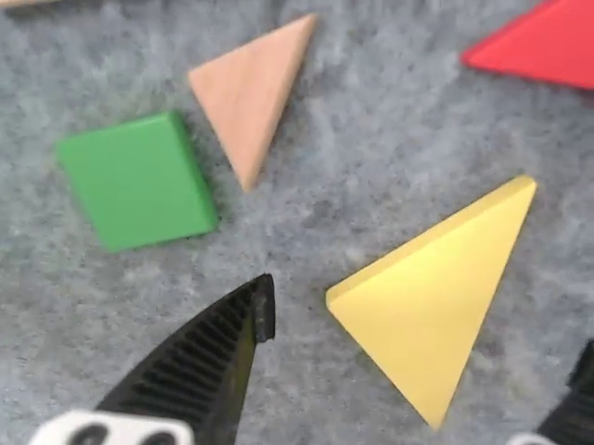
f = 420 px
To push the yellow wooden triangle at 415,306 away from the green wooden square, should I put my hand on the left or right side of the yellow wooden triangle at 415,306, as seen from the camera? left
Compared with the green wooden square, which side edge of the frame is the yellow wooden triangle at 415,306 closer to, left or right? right
